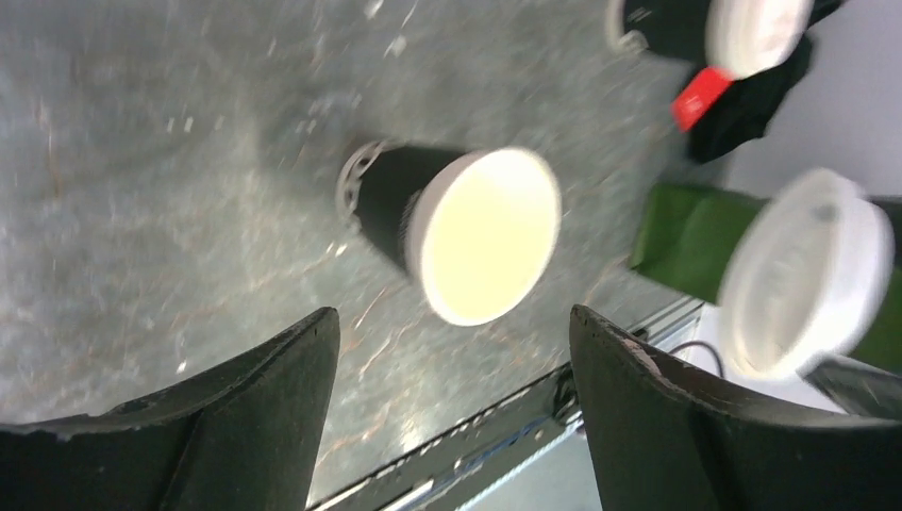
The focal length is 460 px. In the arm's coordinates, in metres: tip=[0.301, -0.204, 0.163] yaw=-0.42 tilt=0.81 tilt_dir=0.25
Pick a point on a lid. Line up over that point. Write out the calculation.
Lid: pixel (806, 279)
Where the gripper would land: (278, 206)
Gap right in the image: about 0.114 m
Gap up in the image: about 0.002 m
Image right, in the arm's axes = (cos(yaw), sin(yaw)) = (cos(-0.42), sin(-0.42)) = (0.913, -0.408)
Image up, in the arm's axes = (-sin(yaw), cos(yaw)) = (0.408, 0.913)
Move = gap right * image right + gap up * image up = 0.114 * (0.913, -0.408) + 0.002 * (0.408, 0.913) = (0.105, -0.045) m
Goal = tip + move = (0.301, -0.204) + (0.105, -0.045) = (0.406, -0.249) m
Length of the move = sqrt(0.105^2 + (-0.045)^2) = 0.114 m
Lined up before the move (within 0.02 m)? 0.114 >= 0.02, so no
